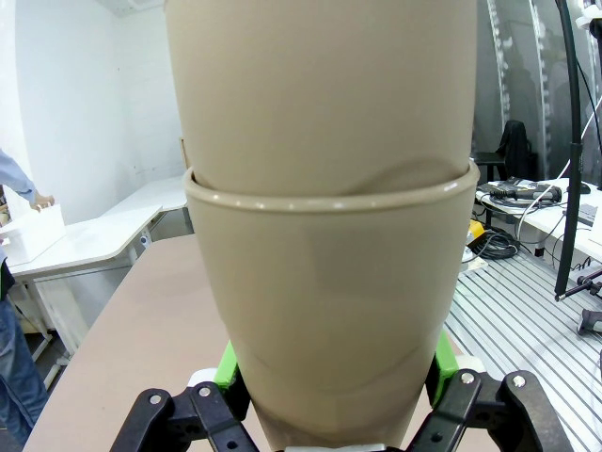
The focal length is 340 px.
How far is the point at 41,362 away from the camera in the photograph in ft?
6.07

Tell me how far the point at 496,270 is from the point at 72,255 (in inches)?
53.35

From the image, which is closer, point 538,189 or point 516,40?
point 538,189

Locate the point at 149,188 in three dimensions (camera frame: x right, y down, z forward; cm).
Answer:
(-126.5, -35.7, 261.1)

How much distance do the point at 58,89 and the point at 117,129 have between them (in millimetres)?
954

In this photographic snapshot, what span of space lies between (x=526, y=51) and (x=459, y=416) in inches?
138.74

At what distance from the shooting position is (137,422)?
76 millimetres

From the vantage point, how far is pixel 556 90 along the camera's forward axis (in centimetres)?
219.9

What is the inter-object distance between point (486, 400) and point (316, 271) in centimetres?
6.9

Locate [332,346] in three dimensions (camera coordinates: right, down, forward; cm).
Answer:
(0.7, 2.5, 7.3)

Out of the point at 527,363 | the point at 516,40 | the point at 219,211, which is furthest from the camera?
the point at 516,40

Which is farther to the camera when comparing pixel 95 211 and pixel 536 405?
pixel 95 211

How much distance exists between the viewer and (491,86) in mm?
2987

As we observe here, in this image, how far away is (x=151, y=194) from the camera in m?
2.30

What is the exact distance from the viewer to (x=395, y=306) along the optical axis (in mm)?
68

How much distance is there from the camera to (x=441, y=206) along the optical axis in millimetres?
58

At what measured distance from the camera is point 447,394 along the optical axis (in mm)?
82

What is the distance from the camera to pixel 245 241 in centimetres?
6.3

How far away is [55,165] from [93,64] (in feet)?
3.65

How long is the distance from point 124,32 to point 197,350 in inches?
134.81

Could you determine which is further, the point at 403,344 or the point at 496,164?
the point at 496,164

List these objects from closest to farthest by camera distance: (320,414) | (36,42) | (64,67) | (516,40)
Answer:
1. (320,414)
2. (36,42)
3. (64,67)
4. (516,40)

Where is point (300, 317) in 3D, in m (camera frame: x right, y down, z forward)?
(0.000, 0.018, 0.069)
